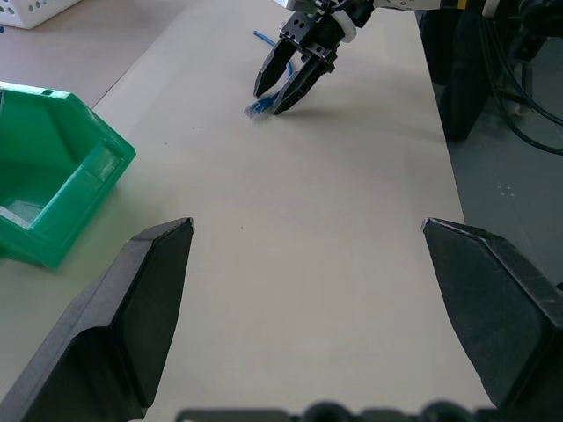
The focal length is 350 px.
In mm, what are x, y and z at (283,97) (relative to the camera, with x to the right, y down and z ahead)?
(2, -126, 378)

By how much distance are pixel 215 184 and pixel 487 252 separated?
0.871 ft

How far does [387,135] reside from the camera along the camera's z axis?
1.235 ft

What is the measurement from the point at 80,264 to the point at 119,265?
8.58 inches

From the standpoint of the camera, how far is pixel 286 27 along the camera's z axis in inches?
14.49

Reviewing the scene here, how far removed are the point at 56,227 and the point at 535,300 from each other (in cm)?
25.7

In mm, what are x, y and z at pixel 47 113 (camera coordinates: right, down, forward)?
(-175, -74, 256)

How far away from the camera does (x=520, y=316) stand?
2.59 inches

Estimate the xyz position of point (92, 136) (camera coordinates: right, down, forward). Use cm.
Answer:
(-14.7, -5.9, 26.7)

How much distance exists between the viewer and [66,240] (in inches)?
9.27

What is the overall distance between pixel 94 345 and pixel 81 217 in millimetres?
215

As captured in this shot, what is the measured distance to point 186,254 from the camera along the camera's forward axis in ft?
0.33

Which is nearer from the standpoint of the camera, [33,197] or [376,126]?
[33,197]

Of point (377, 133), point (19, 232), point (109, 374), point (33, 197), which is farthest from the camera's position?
point (377, 133)

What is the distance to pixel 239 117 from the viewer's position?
1.246 ft

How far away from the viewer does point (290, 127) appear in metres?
0.37

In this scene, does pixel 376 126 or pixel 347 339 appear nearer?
pixel 347 339

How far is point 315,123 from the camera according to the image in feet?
1.25

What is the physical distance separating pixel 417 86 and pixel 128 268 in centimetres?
45.5

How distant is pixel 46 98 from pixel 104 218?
9.7 cm

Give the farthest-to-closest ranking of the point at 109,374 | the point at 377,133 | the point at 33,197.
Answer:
the point at 377,133 > the point at 33,197 > the point at 109,374

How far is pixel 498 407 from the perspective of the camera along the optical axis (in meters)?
0.07

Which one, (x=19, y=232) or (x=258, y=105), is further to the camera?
(x=258, y=105)
